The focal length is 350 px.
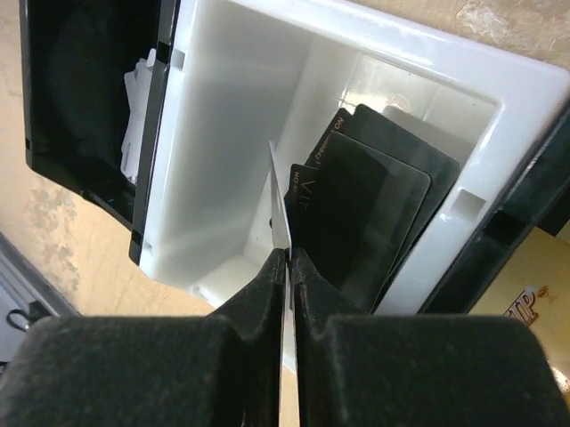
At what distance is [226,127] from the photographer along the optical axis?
0.16 meters

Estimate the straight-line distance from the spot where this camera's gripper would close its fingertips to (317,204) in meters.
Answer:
0.03

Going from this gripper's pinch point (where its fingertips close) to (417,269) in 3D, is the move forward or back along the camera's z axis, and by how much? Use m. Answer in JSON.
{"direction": "back", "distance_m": 0.049}

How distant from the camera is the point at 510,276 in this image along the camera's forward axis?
0.471 feet

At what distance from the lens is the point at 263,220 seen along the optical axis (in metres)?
0.23

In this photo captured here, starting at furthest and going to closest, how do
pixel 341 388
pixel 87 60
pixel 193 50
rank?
pixel 87 60
pixel 193 50
pixel 341 388

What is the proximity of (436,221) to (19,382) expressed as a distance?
91mm

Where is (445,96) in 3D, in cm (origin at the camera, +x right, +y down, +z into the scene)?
(6.9, -5.4, 15.4)

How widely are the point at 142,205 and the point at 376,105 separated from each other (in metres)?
0.12

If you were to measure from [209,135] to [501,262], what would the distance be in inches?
4.84

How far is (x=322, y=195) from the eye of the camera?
0.542ft

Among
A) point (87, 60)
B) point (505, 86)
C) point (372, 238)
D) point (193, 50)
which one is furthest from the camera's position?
point (87, 60)

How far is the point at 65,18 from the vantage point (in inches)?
7.58

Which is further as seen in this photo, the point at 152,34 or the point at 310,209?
the point at 152,34

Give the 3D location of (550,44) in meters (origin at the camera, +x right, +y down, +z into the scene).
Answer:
(0.099, -0.066, 0.131)

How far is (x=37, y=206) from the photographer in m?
0.42

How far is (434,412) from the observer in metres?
0.03

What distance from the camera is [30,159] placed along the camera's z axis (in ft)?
0.72

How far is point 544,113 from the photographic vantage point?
7.6 centimetres

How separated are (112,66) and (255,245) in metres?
0.15

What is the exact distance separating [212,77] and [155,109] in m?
0.03

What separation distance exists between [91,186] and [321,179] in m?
0.19

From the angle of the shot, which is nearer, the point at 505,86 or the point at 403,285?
the point at 505,86

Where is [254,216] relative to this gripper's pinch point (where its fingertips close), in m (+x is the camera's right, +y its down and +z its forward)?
(-0.023, -0.017, 0.079)

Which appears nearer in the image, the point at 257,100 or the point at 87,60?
the point at 257,100

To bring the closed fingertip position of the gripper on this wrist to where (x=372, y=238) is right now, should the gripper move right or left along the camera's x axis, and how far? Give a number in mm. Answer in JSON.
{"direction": "right", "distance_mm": 37}

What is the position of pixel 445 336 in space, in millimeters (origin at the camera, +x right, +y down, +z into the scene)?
(15, 11, 34)
